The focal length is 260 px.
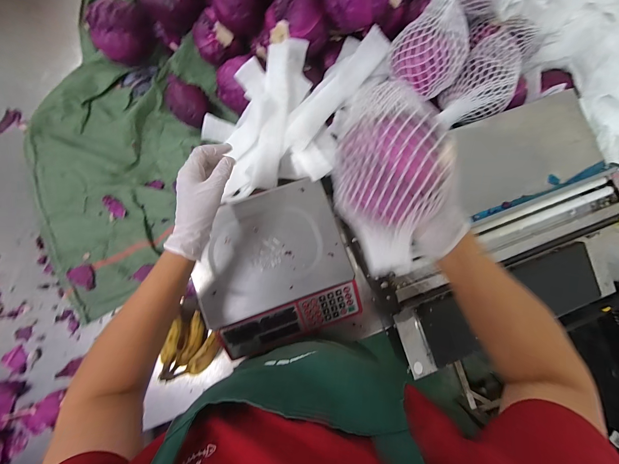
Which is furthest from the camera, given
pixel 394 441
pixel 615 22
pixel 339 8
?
pixel 615 22

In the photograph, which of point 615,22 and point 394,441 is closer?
point 394,441

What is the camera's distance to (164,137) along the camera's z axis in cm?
62.9

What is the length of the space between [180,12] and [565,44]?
855 millimetres

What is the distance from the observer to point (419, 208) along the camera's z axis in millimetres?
253

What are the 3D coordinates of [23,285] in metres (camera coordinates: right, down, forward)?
(-0.664, 0.125, 0.610)

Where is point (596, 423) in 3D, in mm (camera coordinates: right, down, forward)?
(290, 193, 265)

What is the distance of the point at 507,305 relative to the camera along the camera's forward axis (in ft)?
0.986

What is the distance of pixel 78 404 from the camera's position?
293mm

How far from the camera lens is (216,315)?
491 mm

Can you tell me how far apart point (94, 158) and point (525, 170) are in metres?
0.899

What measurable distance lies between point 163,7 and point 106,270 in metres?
0.597

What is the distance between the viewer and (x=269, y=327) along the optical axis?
0.538m

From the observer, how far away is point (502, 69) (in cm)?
45.8

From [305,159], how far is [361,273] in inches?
11.47

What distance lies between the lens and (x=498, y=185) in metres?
0.489

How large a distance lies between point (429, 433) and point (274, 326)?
36.9 cm

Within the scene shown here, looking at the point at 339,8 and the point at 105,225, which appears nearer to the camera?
the point at 339,8

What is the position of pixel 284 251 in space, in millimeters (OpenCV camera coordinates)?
(-49, 37, 508)

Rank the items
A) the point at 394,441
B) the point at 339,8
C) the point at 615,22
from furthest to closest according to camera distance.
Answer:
1. the point at 615,22
2. the point at 339,8
3. the point at 394,441

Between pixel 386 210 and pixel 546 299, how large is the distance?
20.51 inches

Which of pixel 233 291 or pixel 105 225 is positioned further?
pixel 105 225

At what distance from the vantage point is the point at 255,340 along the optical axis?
55.0cm
